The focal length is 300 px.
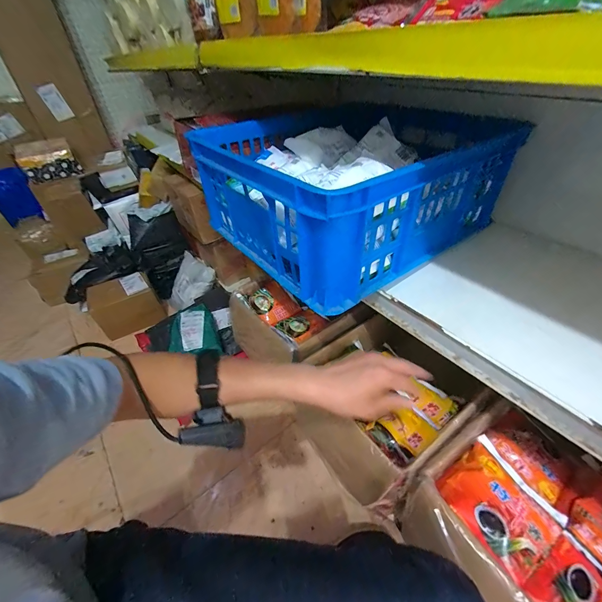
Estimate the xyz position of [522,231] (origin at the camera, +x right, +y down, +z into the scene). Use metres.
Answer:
(0.461, -0.145, 0.623)

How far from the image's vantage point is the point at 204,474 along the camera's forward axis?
79.6cm

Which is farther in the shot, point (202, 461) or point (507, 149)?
point (202, 461)

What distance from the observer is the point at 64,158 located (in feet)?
3.729

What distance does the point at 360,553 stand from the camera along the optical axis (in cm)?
29.3

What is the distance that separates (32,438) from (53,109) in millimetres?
1833

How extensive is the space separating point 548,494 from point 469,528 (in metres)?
0.173

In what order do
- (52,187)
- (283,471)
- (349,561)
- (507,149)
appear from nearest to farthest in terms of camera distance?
(349,561) < (507,149) < (283,471) < (52,187)

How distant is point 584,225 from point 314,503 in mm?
818

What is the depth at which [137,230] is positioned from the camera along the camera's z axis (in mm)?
1204

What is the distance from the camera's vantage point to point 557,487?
17.76 inches

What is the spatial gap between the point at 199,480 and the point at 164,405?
1.902 feet

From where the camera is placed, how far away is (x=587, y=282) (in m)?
0.580

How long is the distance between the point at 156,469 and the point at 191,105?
4.496 ft

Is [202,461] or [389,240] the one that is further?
[202,461]

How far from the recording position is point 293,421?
34.75 inches

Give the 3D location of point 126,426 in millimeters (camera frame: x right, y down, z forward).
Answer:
(-501, 361, 860)

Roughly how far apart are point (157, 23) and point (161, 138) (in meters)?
0.657

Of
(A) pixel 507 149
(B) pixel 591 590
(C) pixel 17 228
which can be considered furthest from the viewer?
(C) pixel 17 228

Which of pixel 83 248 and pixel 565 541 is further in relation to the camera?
pixel 83 248

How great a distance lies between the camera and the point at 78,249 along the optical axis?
4.244ft

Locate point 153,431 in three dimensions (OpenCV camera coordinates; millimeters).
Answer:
(-427, 377, 867)

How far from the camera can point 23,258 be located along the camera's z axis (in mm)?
1319
